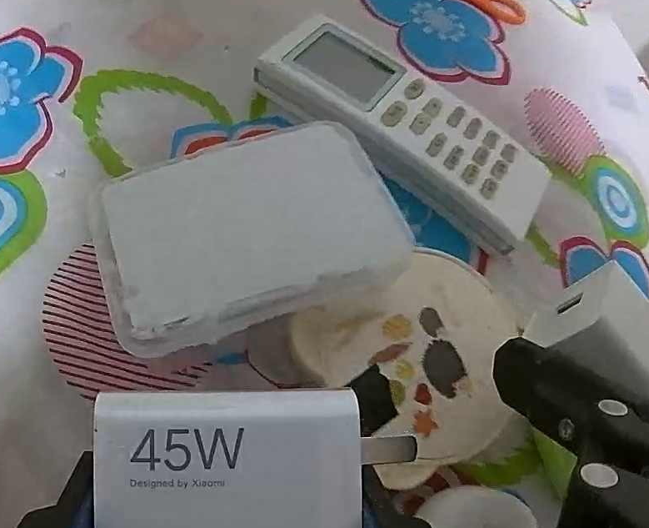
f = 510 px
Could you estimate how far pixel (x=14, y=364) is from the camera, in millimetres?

138 millimetres

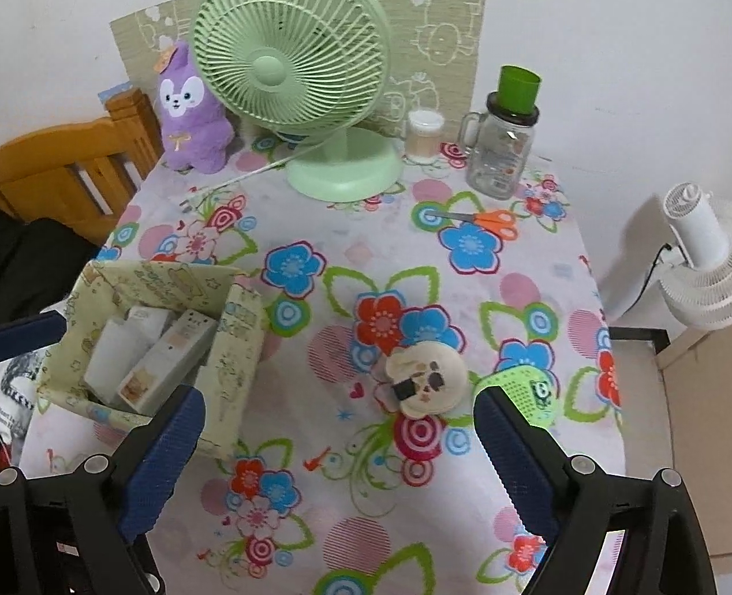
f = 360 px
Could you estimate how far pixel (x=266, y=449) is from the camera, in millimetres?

300 millimetres

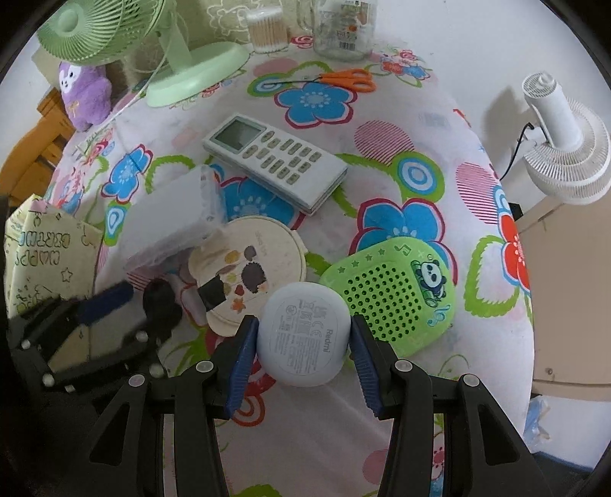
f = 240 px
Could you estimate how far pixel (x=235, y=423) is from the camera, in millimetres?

125 millimetres

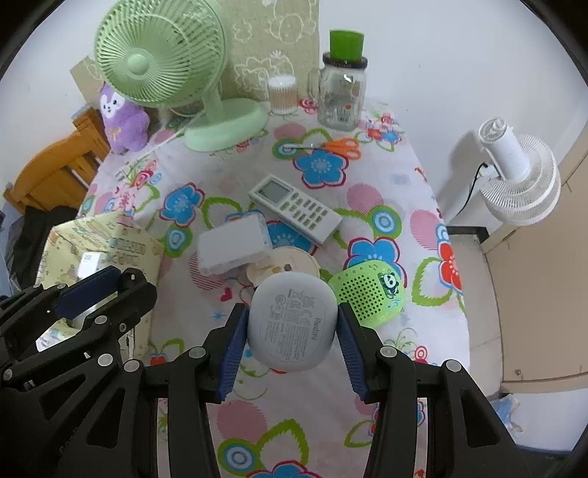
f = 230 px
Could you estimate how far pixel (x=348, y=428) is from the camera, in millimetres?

181 millimetres

